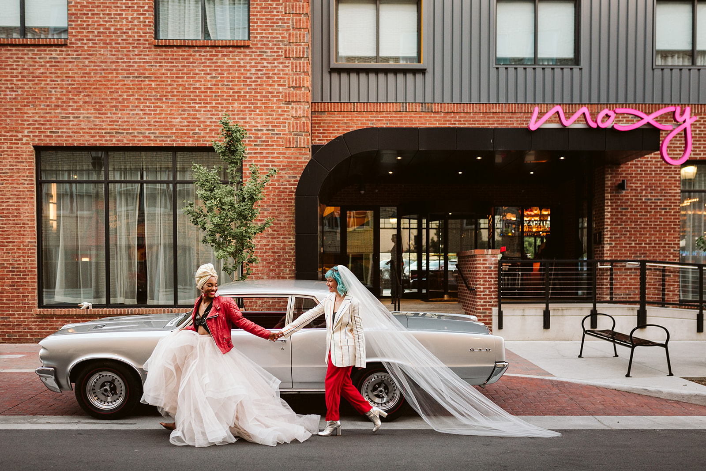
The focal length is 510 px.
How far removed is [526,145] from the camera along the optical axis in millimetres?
10195

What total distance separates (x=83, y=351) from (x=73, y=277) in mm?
5798

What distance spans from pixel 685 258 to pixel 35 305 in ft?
48.3

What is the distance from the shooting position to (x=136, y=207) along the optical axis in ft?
35.6

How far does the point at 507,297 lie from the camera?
11.0m

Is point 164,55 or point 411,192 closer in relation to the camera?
point 164,55

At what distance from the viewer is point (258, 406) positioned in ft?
17.2

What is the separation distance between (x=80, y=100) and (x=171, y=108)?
1859 mm

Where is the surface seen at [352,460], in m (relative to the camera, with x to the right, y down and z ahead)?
(-0.01, 2.08, 4.70)

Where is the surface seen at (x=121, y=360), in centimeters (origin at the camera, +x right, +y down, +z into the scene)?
(-261, 141, 572)

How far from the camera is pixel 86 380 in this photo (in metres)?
5.83

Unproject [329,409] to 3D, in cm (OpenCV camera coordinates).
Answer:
(-25, 184, 536)

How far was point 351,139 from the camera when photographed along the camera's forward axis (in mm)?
9969

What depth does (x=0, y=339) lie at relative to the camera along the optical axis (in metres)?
10.4

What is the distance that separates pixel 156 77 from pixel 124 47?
88cm

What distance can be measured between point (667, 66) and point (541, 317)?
671 cm

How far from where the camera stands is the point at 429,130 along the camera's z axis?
10.1m

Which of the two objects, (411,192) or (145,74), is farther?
(411,192)

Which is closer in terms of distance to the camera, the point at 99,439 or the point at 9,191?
the point at 99,439

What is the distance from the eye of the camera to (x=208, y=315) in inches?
205

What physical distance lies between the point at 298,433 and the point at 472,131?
701 cm

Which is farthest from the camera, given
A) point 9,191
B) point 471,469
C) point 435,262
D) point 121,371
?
point 435,262

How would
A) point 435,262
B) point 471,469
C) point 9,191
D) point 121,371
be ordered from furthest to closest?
point 435,262, point 9,191, point 121,371, point 471,469
